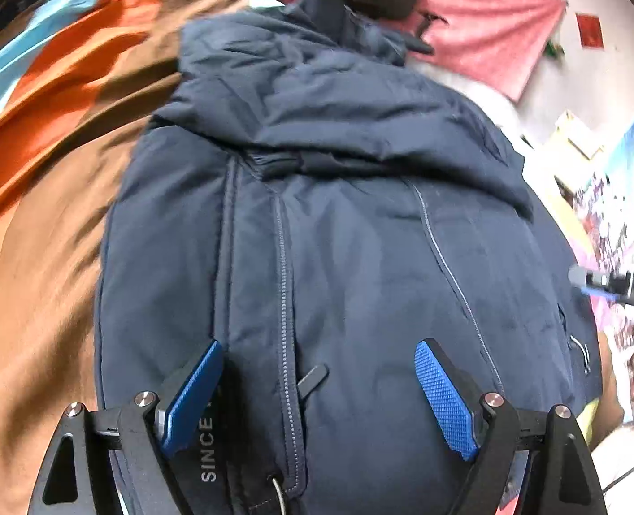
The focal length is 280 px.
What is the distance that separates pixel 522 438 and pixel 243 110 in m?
0.256

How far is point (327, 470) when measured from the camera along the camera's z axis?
0.101m

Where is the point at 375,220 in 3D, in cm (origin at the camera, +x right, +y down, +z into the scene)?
(4.2, -2.7, 19.3)

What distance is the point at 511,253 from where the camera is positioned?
19.7 cm

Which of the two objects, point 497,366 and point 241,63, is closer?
point 497,366

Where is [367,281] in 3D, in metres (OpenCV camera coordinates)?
(0.030, 0.014, 0.161)

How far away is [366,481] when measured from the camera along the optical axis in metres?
0.097

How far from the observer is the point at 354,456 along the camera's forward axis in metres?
0.105

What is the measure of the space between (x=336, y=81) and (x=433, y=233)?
0.162 metres

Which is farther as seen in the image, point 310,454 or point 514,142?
point 514,142

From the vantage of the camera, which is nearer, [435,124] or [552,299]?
[552,299]

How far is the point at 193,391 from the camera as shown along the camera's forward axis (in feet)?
0.251

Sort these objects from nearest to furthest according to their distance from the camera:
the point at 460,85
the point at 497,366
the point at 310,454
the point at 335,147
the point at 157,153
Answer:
the point at 310,454, the point at 497,366, the point at 157,153, the point at 335,147, the point at 460,85

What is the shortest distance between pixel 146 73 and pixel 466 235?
38.1 cm

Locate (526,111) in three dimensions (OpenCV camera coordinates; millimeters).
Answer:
(1694, -1211, 1509)

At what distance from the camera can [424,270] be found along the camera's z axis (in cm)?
17.6

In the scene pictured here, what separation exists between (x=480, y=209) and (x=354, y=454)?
0.226 m

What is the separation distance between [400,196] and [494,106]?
2.210 m

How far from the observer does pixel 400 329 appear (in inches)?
5.81

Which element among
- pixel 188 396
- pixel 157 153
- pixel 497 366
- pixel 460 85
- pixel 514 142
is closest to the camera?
pixel 188 396

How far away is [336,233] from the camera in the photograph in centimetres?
18.4

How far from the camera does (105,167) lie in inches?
6.63

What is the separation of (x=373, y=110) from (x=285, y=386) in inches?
8.75
